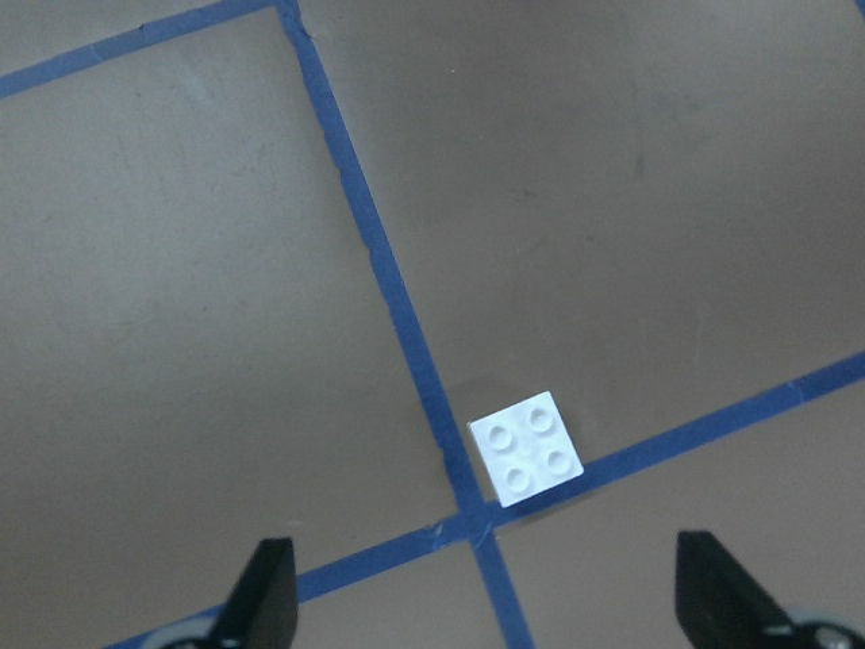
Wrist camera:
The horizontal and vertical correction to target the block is 20 mm to the right and 8 mm up.
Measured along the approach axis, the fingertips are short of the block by 68 mm.
